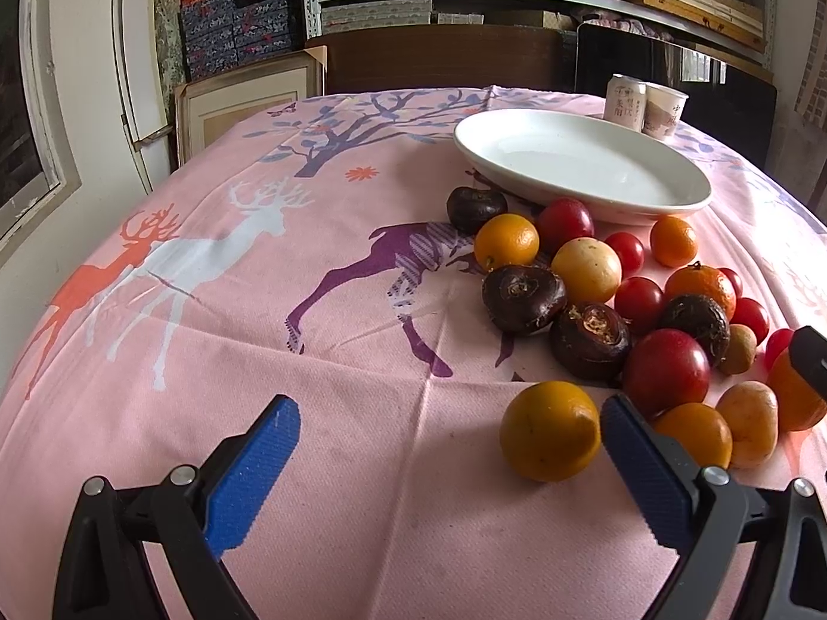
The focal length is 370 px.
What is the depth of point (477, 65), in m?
1.07
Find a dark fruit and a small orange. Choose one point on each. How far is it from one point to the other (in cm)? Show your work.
Dark fruit: pixel (522, 298), depth ≈ 17.6 cm
Small orange: pixel (674, 247), depth ≈ 21.5 cm
Offset in the image plane ≈ 12.3 cm
Depth offset = 21.5 - 17.6 = 3.9 cm
Total distance = √(offset in the image plane² + depth offset²) = √(12.3² + 3.9²) = 12.9 cm
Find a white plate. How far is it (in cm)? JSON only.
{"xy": [628, 177], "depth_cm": 33.3}
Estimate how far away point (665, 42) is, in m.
0.89
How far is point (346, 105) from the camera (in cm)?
55.3
